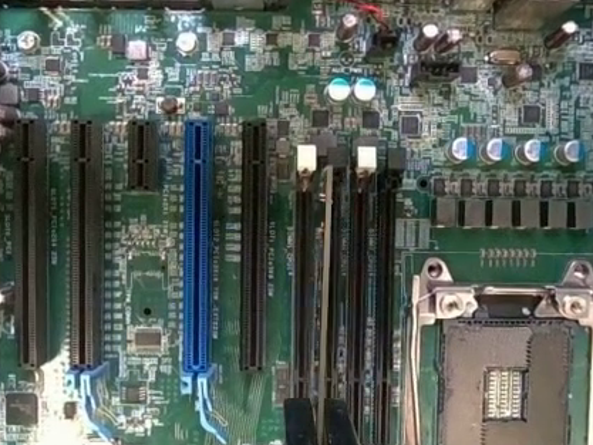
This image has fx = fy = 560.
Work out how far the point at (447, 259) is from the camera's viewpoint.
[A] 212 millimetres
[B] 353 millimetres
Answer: A
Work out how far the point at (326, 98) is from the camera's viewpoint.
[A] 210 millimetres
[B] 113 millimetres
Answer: A
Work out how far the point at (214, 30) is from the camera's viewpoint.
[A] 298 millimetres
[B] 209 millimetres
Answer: B
